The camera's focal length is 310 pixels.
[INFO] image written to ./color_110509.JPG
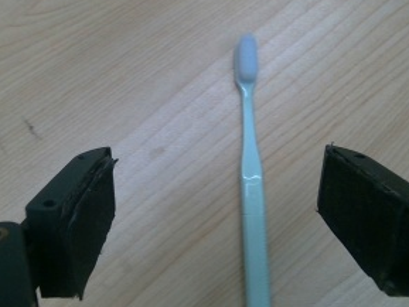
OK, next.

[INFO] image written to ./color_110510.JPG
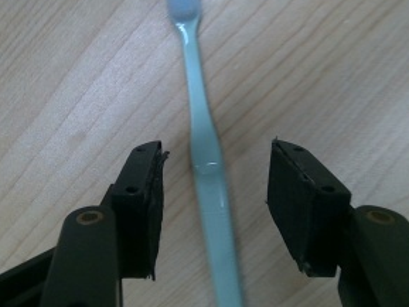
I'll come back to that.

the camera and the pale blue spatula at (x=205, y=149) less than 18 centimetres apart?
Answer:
Yes.
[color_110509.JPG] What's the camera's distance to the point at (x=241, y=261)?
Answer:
Its depth is about 18 centimetres.
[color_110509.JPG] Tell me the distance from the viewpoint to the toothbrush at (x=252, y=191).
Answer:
Maybe 18 centimetres.
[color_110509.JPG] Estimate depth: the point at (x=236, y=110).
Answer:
Somewhere near 19 centimetres.
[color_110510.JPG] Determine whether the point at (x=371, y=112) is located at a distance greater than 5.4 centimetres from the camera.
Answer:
Yes.
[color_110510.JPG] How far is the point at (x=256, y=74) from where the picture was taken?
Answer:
The point at (x=256, y=74) sits about 12 centimetres away.
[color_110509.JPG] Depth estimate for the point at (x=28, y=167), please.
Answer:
Somewhere near 18 centimetres.
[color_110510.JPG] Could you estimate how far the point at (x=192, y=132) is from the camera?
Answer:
Approximately 13 centimetres.
